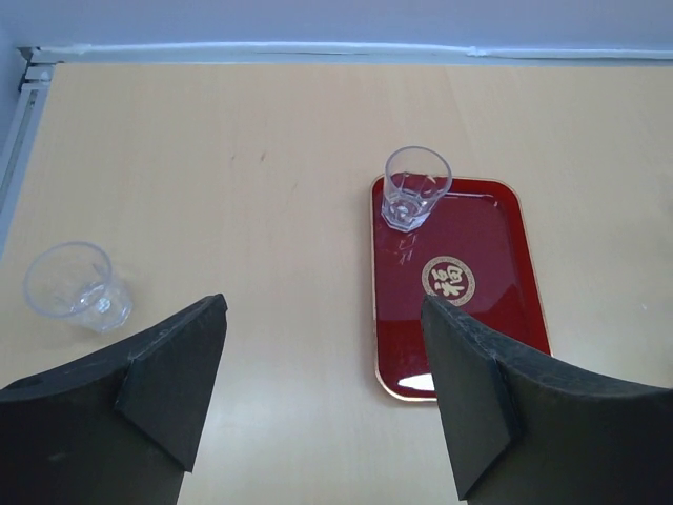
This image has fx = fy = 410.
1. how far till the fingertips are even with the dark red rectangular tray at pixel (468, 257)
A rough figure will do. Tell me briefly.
7 in in the pointing direction.
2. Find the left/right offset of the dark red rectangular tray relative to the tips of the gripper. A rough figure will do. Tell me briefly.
About 6 in right.
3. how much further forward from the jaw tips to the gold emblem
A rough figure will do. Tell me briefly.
6 in.
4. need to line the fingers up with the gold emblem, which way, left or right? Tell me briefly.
right
